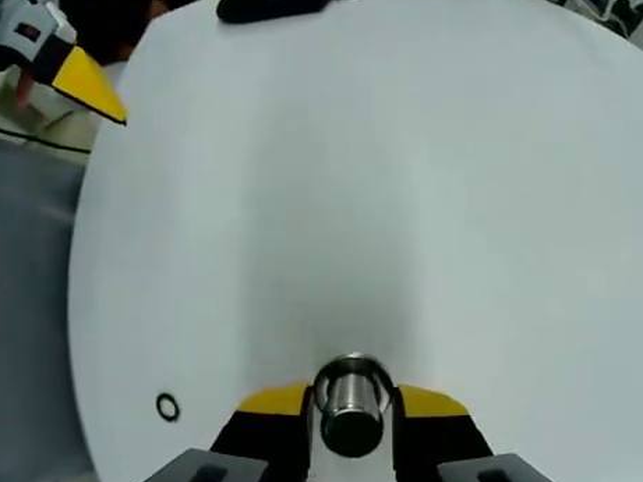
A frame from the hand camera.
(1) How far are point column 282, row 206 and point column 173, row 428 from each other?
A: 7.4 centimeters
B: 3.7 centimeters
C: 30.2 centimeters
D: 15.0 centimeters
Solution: D: 15.0 centimeters
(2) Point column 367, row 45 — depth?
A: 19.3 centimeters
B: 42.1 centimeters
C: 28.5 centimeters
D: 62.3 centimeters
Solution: A: 19.3 centimeters
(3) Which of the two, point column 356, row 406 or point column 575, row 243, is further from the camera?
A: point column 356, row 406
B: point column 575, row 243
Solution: B: point column 575, row 243
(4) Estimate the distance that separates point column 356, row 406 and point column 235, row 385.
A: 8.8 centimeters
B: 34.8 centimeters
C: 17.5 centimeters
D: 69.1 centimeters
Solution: A: 8.8 centimeters
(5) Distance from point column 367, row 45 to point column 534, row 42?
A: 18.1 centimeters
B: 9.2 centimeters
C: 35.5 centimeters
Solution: A: 18.1 centimeters
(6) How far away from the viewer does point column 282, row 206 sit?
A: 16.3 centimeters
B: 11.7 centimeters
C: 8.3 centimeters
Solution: A: 16.3 centimeters
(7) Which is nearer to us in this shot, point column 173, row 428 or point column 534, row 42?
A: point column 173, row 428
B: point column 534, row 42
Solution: A: point column 173, row 428
